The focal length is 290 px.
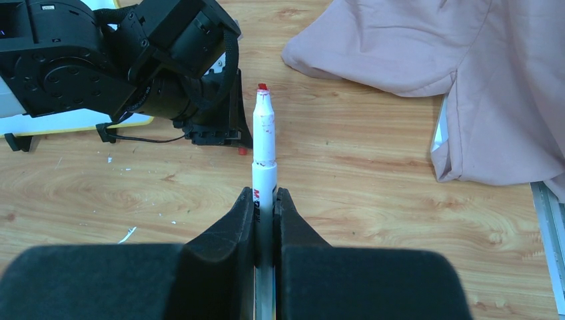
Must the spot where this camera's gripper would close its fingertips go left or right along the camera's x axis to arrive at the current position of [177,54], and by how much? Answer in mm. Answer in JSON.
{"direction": "left", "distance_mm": 78}

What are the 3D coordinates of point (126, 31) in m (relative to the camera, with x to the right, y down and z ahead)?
(-0.125, -0.104, 0.233)

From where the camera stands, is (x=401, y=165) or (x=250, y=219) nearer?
(x=250, y=219)

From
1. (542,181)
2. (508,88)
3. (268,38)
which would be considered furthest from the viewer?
(268,38)

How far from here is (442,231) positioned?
0.363 m

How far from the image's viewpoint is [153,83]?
0.247 meters

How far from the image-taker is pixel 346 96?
458 mm

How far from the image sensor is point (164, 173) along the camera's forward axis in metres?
0.445

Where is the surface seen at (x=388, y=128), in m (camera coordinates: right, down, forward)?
(0.162, -0.045, 0.428)

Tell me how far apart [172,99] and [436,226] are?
0.350 meters

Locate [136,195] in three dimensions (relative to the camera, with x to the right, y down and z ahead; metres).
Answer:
(-0.219, 0.057, 0.436)

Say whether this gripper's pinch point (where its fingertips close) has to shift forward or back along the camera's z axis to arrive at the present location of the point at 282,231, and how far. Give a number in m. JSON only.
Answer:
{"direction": "back", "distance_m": 0.059}

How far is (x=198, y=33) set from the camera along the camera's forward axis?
22.9 cm

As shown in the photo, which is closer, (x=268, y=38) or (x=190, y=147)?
(x=190, y=147)

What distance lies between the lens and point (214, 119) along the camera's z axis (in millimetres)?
337

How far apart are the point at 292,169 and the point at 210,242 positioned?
34.4cm

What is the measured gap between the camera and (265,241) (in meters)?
0.082

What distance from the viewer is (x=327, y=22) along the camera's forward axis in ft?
1.557

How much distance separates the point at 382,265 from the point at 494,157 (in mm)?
414

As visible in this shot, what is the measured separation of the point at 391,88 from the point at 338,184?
0.527ft

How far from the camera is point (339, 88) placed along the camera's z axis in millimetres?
465

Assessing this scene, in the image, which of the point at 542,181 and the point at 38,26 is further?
the point at 542,181

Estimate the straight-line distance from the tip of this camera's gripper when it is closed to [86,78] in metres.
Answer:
0.159

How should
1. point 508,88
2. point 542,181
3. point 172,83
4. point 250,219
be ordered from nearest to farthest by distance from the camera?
point 250,219 < point 172,83 < point 508,88 < point 542,181

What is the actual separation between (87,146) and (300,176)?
1.199 feet

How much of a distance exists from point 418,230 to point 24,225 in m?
0.580

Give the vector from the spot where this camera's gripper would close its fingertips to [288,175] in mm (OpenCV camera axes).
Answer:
(18, 5, 269)
